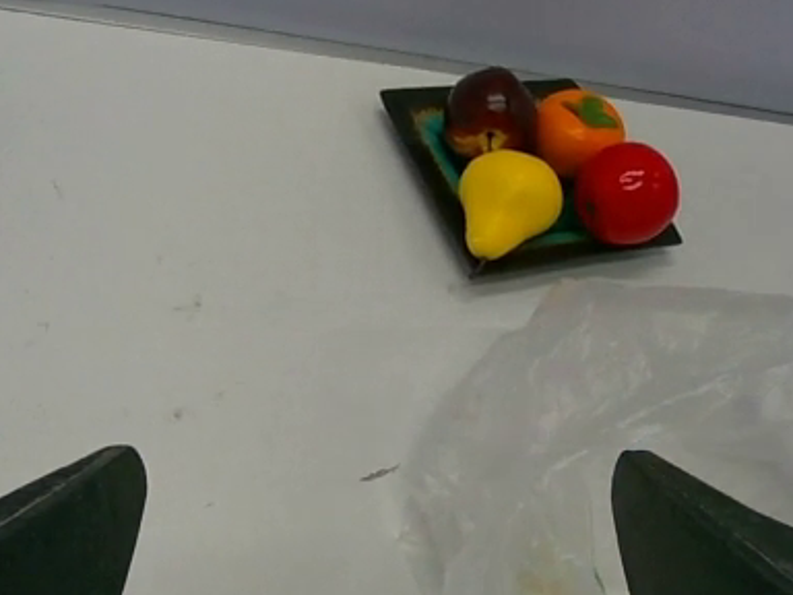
<question>Would the test x < width / 2 evaluate to true for the bright red fruit located at (626, 189)?</question>
<answer>no</answer>
<question>If the robot grabbed at the view's centre and missed the bright red fruit located at (626, 189), which way should the next attempt move, right or left?</question>
<answer>right</answer>
